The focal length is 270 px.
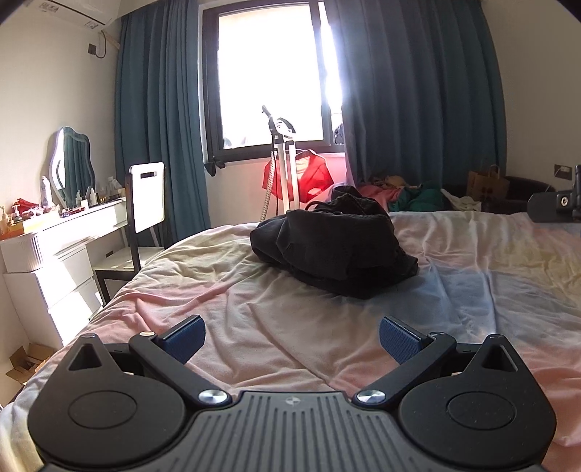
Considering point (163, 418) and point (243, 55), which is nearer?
point (163, 418)

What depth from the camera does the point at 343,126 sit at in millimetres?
1492

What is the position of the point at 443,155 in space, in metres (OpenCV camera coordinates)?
(1.067, -0.677, 1.609)

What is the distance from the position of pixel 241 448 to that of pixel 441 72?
2.19 metres

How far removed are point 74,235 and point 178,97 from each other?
47.30 inches

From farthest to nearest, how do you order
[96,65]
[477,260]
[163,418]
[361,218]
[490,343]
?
[96,65] > [477,260] > [361,218] > [490,343] > [163,418]

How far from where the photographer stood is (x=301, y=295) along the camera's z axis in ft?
1.48

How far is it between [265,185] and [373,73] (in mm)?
1060

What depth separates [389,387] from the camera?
63mm

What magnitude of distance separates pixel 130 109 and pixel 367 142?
5.787ft

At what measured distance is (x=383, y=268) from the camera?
17.60 inches

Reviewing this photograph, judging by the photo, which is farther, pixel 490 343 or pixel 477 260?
pixel 477 260

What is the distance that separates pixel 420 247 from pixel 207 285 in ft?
1.61

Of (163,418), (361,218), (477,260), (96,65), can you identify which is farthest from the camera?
(96,65)

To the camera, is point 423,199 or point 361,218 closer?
point 361,218

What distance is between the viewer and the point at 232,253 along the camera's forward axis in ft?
2.01

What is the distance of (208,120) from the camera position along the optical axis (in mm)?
1795

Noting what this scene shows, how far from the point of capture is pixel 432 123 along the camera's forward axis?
1.54 metres

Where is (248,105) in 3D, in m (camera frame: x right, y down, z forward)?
(-0.325, -1.088, 1.786)

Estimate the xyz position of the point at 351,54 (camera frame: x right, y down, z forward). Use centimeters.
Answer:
(38.4, -129.5, 139.6)

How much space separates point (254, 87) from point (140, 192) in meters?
1.17

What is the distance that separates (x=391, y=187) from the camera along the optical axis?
1564 millimetres

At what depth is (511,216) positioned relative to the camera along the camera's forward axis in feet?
2.50
